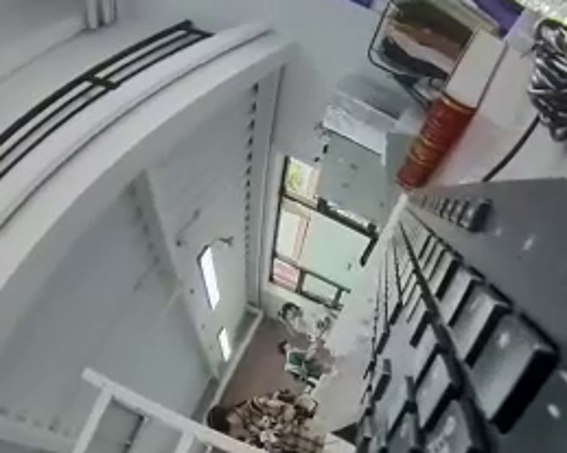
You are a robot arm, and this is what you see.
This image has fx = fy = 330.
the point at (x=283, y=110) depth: 12.9 ft
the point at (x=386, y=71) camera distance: 9.5 ft
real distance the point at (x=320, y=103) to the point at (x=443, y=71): 4.6 ft
